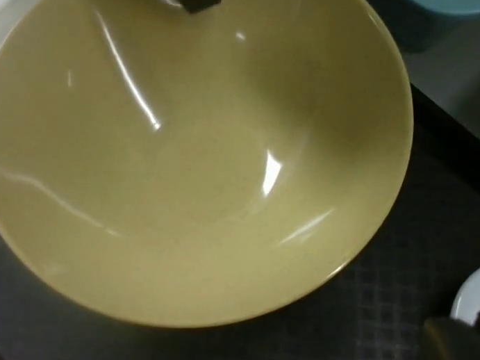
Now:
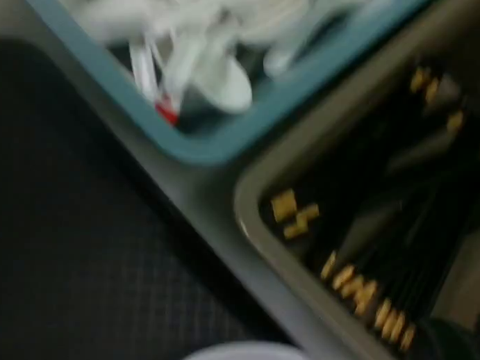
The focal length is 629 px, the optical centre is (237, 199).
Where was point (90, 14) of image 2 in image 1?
out of view
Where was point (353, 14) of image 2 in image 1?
out of view
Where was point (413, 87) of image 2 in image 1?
out of view
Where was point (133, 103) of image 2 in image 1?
out of view
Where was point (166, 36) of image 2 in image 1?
out of view
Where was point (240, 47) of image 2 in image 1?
out of view
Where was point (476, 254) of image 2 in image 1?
out of view
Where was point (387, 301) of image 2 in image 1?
out of view
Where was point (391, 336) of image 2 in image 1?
out of view
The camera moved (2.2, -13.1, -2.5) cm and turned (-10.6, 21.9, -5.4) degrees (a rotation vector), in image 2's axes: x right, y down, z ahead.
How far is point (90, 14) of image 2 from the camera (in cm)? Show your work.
Same point in image 1: out of view, so can't triangulate
Estimated depth ≈ 39.4 cm
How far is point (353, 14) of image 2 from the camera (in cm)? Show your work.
Same point in image 1: out of view, so can't triangulate
Estimated depth ≈ 45.3 cm
